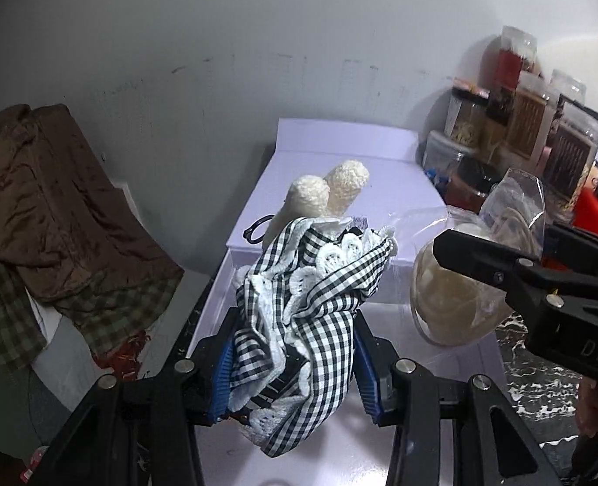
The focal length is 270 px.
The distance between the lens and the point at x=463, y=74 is 0.286 metres.
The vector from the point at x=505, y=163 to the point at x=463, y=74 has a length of 0.157 metres.
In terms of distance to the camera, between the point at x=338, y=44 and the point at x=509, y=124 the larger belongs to the point at x=338, y=44.
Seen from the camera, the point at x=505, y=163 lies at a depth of 0.250 metres.
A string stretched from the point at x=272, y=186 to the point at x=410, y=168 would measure 0.205 metres.
